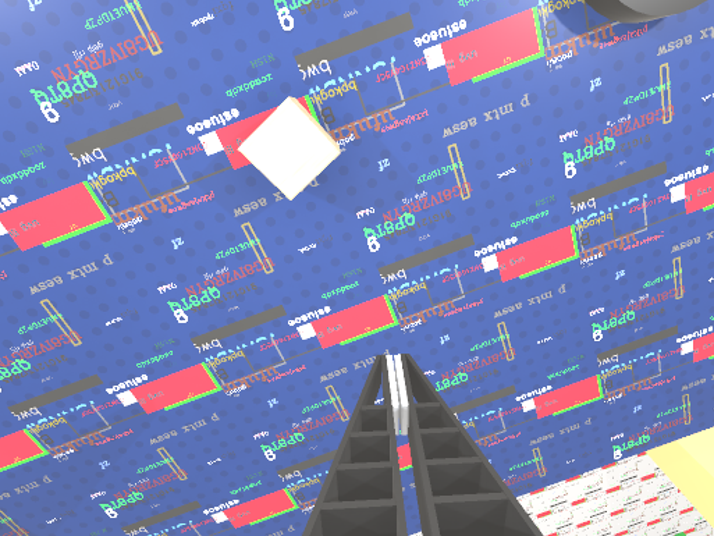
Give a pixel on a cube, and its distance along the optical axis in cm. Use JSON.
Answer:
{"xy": [290, 148], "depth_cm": 21.8}

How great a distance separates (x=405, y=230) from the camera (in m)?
0.283

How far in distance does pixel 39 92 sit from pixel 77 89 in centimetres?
2.1

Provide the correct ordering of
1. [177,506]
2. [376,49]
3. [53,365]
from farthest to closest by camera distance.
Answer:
[177,506], [53,365], [376,49]

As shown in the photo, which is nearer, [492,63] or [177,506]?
[492,63]

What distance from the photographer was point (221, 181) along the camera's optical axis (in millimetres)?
263

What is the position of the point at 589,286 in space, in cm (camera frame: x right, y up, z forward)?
(19.0, -1.4, 31.2)

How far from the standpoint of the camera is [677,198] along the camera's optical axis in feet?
0.936

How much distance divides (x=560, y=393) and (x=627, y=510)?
2040mm

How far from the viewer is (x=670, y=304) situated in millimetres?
323

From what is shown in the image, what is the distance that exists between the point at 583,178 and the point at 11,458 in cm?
49.8

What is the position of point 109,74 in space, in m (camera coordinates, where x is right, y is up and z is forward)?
(-0.145, 0.114, 0.234)

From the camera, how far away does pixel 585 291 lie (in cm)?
31.3

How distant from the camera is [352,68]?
0.784ft

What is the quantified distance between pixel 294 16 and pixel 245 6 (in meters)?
0.028

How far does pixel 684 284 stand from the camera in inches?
12.46

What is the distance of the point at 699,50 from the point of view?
244mm
